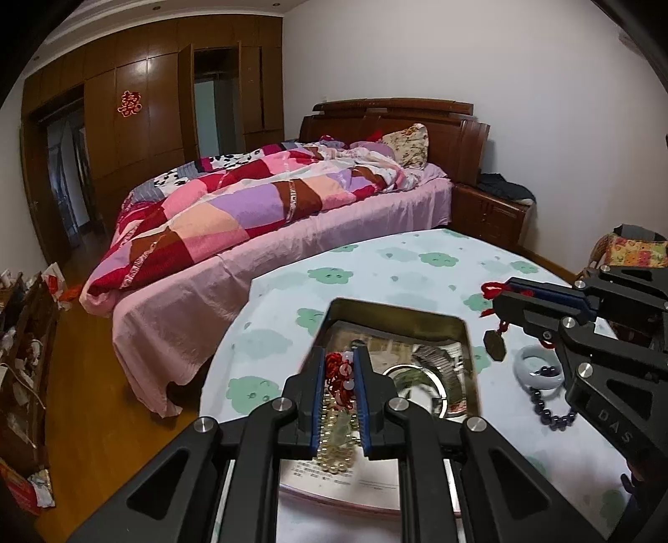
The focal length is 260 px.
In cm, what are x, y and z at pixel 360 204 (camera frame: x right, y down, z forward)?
(11.1, -38.1, 113.4)

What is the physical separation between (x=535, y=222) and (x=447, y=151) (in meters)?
0.849

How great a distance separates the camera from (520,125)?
1199 millimetres

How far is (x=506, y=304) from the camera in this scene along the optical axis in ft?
0.389

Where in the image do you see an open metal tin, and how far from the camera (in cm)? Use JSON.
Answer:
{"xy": [462, 334], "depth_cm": 25.3}

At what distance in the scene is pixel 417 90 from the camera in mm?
1640

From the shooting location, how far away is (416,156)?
61.78 inches

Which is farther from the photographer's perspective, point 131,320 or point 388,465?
point 131,320

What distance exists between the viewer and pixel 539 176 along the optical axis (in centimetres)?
128.8

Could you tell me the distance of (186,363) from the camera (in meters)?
0.741

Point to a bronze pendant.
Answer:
(494, 344)

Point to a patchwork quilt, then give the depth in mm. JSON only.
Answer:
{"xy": [250, 208], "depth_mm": 839}

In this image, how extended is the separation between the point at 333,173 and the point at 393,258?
0.941 m

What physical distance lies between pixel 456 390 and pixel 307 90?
11.472 ft

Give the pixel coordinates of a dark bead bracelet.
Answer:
[547, 415]

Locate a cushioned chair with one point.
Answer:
(634,250)

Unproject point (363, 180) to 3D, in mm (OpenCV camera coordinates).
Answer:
(135, -554, 1244)

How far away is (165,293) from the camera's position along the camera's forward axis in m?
0.634

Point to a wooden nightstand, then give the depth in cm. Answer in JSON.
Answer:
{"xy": [488, 213], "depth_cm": 140.4}

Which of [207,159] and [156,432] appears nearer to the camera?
[156,432]

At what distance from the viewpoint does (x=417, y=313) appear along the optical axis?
26.7 centimetres

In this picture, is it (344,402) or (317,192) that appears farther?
(317,192)

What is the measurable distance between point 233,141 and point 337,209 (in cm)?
283.9
